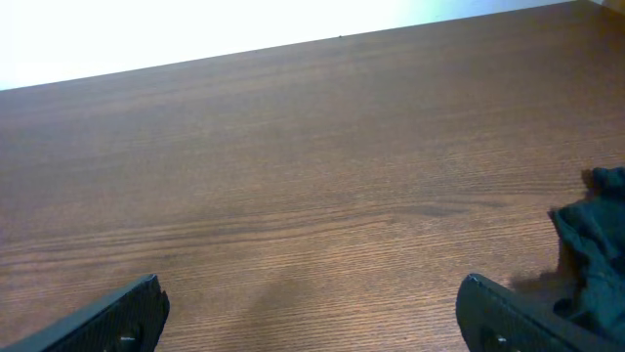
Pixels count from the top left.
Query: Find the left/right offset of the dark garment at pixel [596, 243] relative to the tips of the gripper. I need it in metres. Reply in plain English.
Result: The left/right displacement of the dark garment at pixel [596, 243] relative to the tool tip is 0.208 metres right.
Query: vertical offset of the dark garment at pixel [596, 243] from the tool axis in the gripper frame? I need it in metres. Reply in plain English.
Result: The TCP, moving up or down in the tool frame to center on the dark garment at pixel [596, 243], needs to go 0.070 metres down.
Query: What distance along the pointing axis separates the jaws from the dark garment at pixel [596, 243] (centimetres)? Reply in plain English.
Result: The approach-axis offset between the TCP and the dark garment at pixel [596, 243] is 11.7 centimetres.
